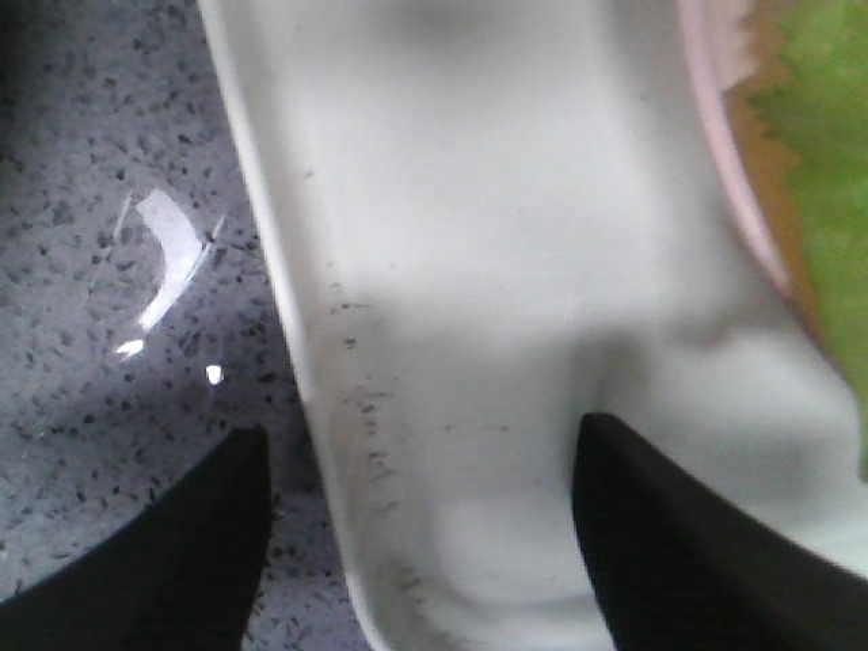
> Along the approach direction, how far is the tray at column 448, row 244 past the fingertips? Round it.
Approximately 0.02 meters
> Up or down from the gripper's aim in the wrist cam: how far to the tray at column 448, row 244? Round it.
0.03 meters up
